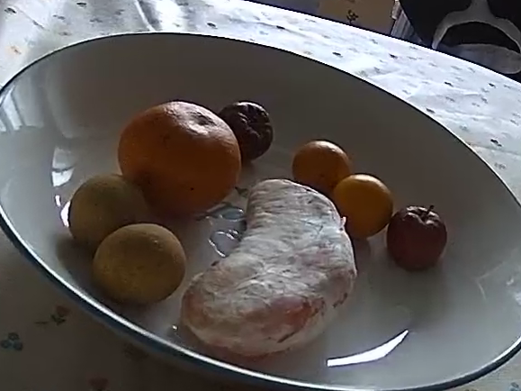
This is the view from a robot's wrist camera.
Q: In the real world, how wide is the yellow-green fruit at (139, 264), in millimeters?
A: 28mm
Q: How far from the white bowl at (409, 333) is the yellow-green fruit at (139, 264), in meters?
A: 0.10m
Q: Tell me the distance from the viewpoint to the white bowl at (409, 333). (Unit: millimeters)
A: 233mm
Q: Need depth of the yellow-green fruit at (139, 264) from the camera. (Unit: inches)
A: 8in
